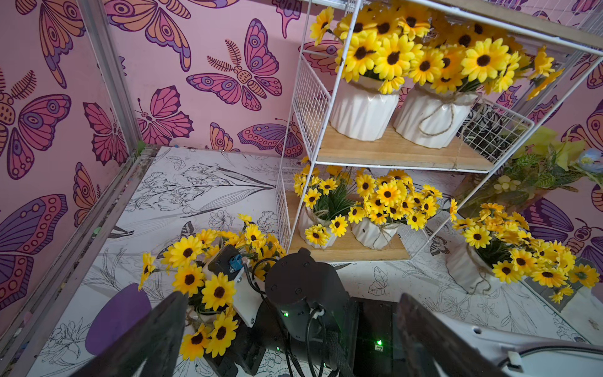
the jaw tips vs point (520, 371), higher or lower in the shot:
higher
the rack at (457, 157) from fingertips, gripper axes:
26 centimeters right / 3 centimeters down / 25 centimeters forward
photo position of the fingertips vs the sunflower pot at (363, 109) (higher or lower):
lower
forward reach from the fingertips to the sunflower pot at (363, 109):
24 centimeters
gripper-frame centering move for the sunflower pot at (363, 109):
10 centimeters right / 4 centimeters up
